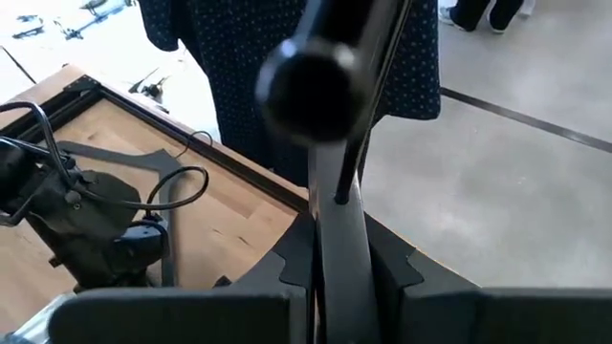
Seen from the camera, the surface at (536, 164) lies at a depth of 152.4 cm.
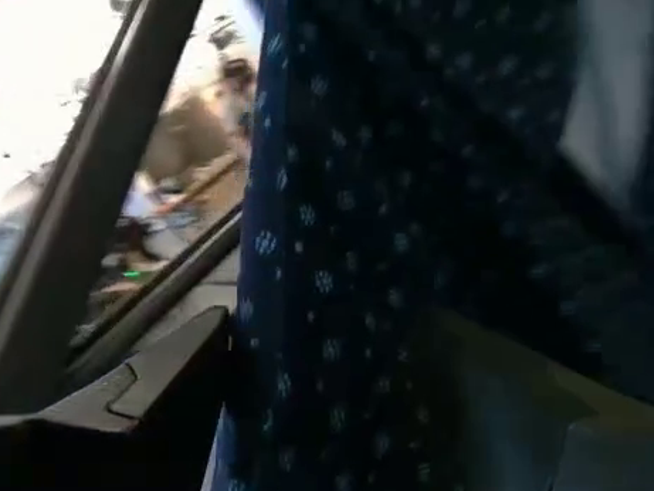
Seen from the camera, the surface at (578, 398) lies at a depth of 6.7 cm.
